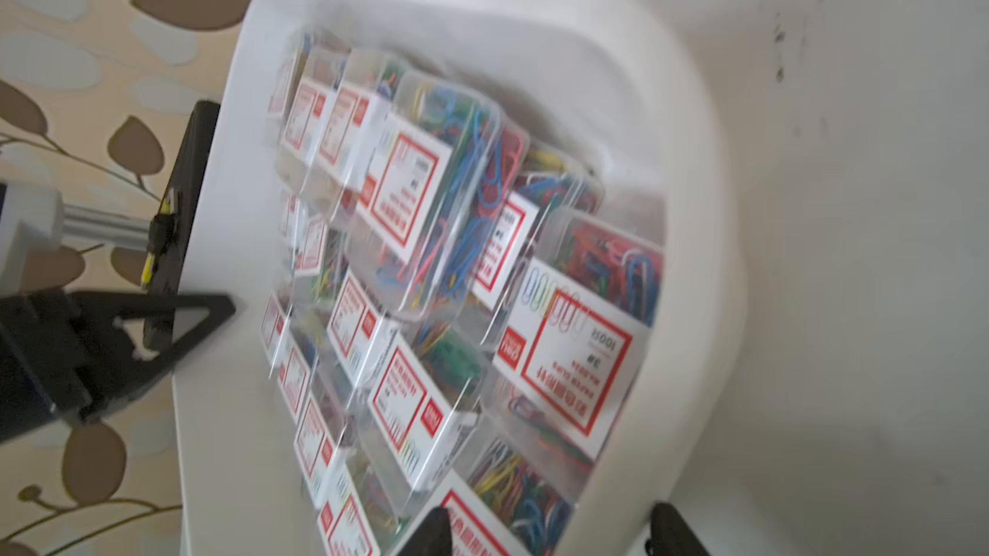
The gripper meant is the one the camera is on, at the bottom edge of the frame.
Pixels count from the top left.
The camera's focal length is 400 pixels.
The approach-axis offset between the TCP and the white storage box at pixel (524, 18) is 6.0 cm.
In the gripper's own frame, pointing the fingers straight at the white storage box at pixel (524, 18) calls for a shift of 0.7 cm to the left and 10.3 cm up.
